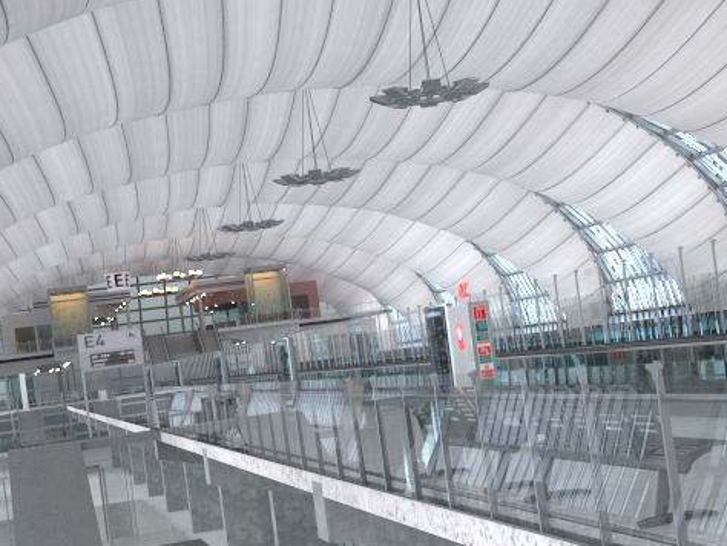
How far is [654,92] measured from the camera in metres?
55.5

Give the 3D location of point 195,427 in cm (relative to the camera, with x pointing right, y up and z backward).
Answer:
(-317, -293, -2594)

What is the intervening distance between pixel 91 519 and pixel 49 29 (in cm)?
2033

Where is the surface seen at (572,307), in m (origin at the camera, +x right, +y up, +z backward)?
(3.65, -0.60, -23.54)

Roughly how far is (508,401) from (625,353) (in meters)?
9.54

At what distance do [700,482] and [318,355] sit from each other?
38.1 meters

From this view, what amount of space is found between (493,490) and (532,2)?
41854 mm

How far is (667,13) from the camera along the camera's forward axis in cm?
5055

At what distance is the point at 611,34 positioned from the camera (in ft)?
169

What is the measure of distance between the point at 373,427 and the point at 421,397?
1724 millimetres

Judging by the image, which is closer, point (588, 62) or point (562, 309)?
point (562, 309)

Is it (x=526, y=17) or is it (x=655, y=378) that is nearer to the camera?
(x=655, y=378)

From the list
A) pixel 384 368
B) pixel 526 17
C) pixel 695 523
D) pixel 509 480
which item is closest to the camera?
pixel 695 523

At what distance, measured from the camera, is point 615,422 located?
731cm

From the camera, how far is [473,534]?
1002 centimetres

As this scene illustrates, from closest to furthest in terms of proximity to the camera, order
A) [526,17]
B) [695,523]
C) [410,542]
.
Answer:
[695,523], [410,542], [526,17]

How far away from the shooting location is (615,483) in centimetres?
739

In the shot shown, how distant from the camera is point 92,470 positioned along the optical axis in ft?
174

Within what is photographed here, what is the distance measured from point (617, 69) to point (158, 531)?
26309mm

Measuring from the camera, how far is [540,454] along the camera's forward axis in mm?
8460

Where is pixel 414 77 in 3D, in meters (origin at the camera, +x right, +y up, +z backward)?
(2.09, 7.84, -54.84)

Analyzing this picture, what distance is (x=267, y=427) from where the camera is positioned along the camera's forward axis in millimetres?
18137

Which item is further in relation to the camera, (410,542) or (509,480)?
(410,542)
